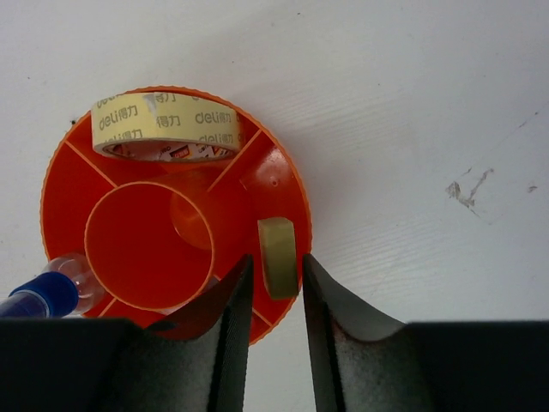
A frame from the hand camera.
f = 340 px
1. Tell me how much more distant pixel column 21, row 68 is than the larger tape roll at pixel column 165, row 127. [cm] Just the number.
13.1
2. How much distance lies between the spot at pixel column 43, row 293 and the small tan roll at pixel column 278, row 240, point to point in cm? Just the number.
10.6
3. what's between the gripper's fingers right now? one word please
block
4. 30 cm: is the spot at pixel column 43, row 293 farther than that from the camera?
No.
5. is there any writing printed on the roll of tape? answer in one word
yes
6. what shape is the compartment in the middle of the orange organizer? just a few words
round, like a cup
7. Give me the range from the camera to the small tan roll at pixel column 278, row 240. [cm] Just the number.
14.1
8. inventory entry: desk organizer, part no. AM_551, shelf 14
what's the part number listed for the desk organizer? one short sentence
the part number is AM_551.
